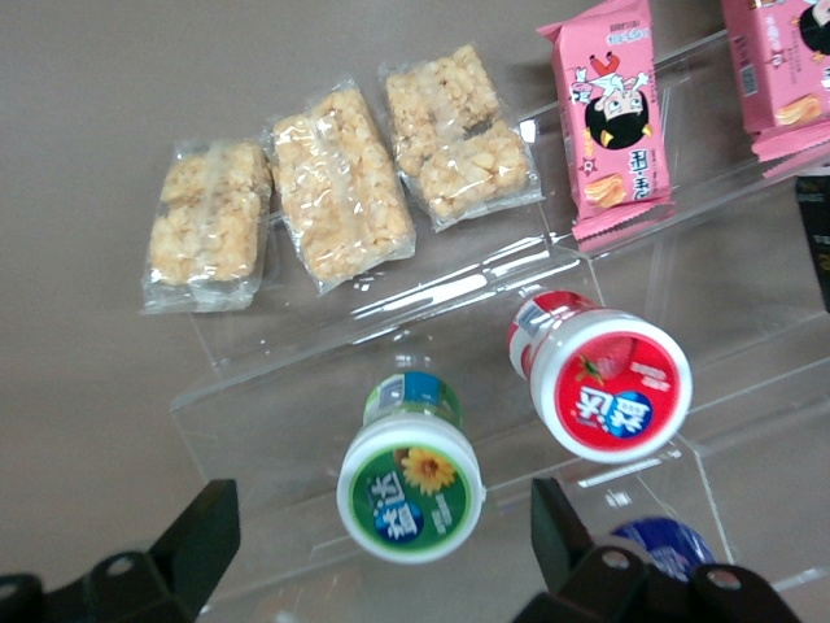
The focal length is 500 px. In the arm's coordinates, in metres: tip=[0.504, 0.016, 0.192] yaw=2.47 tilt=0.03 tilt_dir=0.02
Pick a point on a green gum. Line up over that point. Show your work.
Green gum: at (409, 491)
Going straight down, the gripper lands at: (396, 446)
Error right in the image ≈ 0.004 m
Error up in the image ≈ -0.018 m
Image right, in the arm's axes = (cos(yaw), sin(yaw)) = (cos(2.47), sin(2.47)) = (-0.783, 0.622)
Image up, in the arm's axes = (-sin(yaw), cos(yaw)) = (-0.622, -0.783)
Move = error right × image right + error up × image up = 0.004 × (-0.783, 0.622) + (-0.018) × (-0.622, -0.783) = (0.008, 0.017) m
New position = tip + move = (0.504, 0.016) + (0.008, 0.017) = (0.512, 0.033) m
Length of the move = √(0.008² + 0.017²) = 0.019 m
Already lined up (within 0.02 m)? 0.019 < 0.02, so yes
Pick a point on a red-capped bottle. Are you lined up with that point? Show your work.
Red-capped bottle: at (607, 384)
Going straight down, the gripper lands at: (396, 446)
Error right in the image ≈ 0.076 m
Error up in the image ≈ 0.022 m
Image right, in the arm's axes = (cos(yaw), sin(yaw)) = (cos(2.47), sin(2.47)) = (-0.783, 0.622)
Image up, in the arm's axes = (-sin(yaw), cos(yaw)) = (-0.622, -0.783)
Move = error right × image right + error up × image up = 0.076 × (-0.783, 0.622) + 0.022 × (-0.622, -0.783) = (-0.073, 0.030) m
New position = tip + move = (0.504, 0.016) + (-0.073, 0.030) = (0.431, 0.046) m
Length of the move = √((-0.073)² + 0.030²) = 0.079 m
Lined up (within 0.02 m)? 0.079 ≥ 0.02, so no
